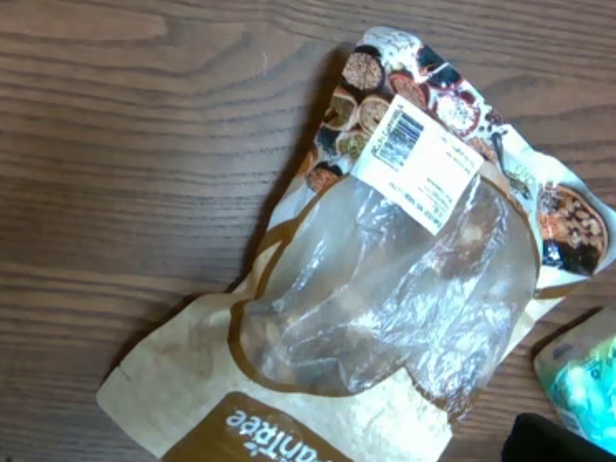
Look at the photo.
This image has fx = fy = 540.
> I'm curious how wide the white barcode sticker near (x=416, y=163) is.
1.8 inches
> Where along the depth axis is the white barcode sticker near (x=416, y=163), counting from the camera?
8.7 inches
